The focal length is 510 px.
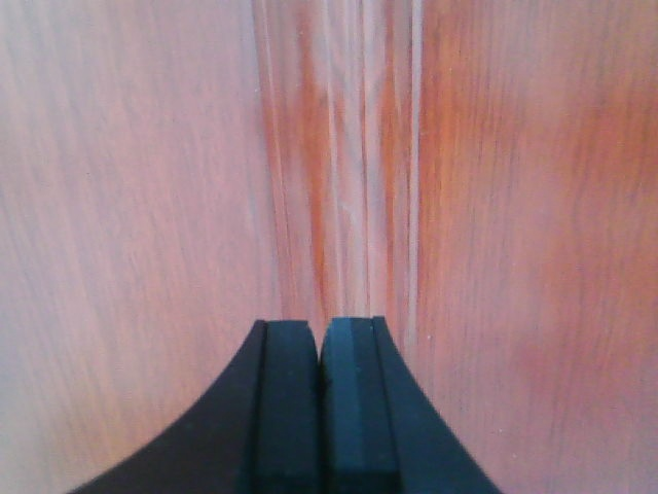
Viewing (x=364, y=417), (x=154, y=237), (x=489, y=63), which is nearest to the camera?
(x=364, y=417)

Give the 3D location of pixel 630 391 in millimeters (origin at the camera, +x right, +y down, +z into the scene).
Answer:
(136, 73, 224)

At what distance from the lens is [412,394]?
8.2 cm

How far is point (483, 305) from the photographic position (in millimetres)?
216

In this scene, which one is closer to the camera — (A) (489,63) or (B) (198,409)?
(B) (198,409)

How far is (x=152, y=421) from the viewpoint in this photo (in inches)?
9.77

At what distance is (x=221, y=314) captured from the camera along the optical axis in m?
0.224

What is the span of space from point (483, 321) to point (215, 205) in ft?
0.404

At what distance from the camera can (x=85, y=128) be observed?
19.5 cm

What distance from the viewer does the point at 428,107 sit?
18.5 cm

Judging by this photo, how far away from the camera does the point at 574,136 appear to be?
7.23 inches

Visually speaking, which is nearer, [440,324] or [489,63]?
[489,63]

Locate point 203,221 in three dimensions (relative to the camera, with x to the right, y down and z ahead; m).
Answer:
(-0.048, -0.001, 0.208)

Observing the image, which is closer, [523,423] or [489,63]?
[489,63]

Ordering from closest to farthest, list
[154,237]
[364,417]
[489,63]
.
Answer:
[364,417], [489,63], [154,237]

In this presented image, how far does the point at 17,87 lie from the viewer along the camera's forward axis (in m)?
0.184

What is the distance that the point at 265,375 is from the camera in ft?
0.284

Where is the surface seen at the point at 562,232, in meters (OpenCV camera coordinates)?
(0.097, 0.003, 0.204)

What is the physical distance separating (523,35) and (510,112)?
0.085ft

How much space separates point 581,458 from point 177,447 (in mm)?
239

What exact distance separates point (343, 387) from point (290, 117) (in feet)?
0.403

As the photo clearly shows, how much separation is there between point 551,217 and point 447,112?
0.061 meters

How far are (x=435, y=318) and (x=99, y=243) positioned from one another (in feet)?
0.471
